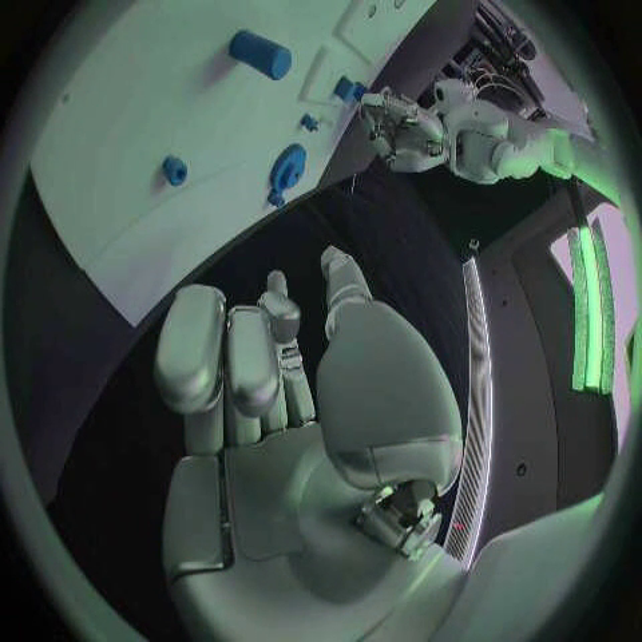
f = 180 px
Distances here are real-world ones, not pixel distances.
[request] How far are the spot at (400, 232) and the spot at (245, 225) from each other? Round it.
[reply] Approx. 137 centimetres
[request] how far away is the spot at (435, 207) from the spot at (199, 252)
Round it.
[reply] Approx. 284 centimetres
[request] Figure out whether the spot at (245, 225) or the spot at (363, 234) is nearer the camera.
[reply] The spot at (245, 225)
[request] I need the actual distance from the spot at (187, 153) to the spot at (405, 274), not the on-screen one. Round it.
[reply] Approx. 123 centimetres
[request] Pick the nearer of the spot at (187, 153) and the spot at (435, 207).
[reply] The spot at (187, 153)
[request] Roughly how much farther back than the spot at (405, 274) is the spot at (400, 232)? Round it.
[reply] Approx. 18 centimetres
